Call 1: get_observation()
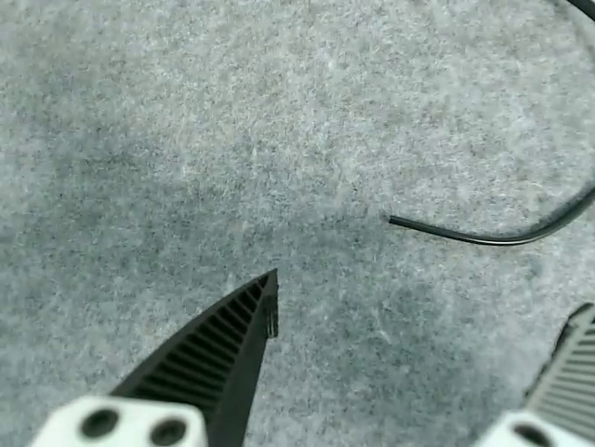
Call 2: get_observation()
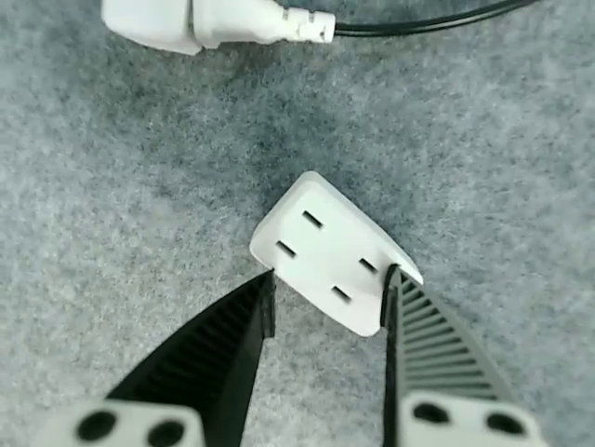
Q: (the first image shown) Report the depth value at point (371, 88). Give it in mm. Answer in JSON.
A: {"estimate_mm": 182}
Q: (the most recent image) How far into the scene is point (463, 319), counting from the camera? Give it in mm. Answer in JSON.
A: {"estimate_mm": 125}
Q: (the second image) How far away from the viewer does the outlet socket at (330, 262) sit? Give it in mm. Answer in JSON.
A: {"estimate_mm": 121}
